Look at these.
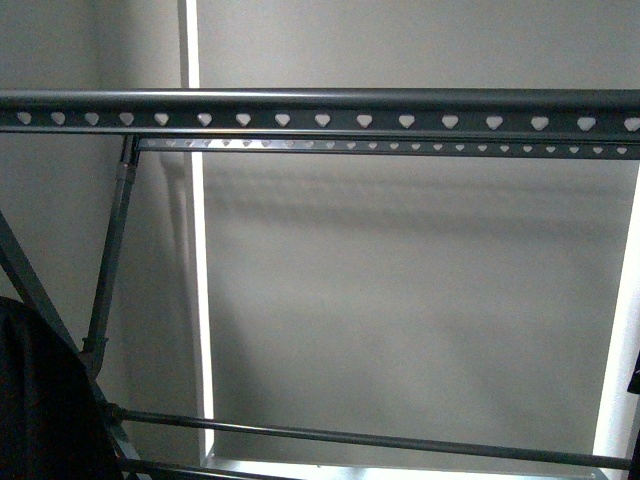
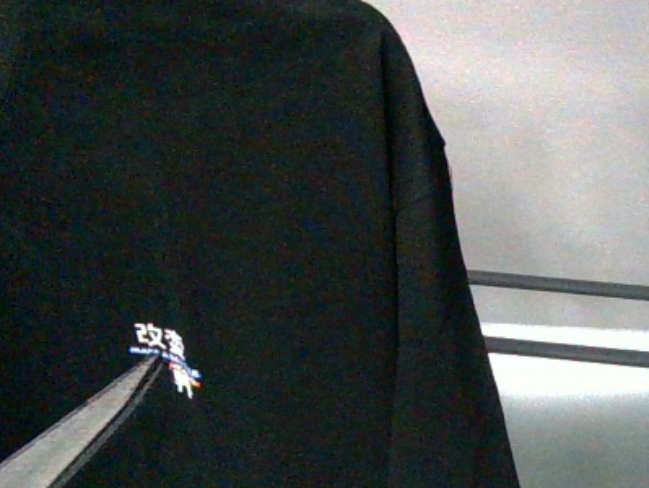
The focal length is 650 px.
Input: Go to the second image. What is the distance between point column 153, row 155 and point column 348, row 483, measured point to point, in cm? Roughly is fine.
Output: Approx. 20 cm.
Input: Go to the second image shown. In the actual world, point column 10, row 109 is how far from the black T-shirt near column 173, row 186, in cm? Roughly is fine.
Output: Approx. 7 cm.
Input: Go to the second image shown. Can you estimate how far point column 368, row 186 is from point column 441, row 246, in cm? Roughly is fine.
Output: Approx. 5 cm.
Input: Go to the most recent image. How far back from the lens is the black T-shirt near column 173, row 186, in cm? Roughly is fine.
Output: Approx. 28 cm.
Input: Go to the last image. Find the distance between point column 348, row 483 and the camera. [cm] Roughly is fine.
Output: Approx. 35 cm.
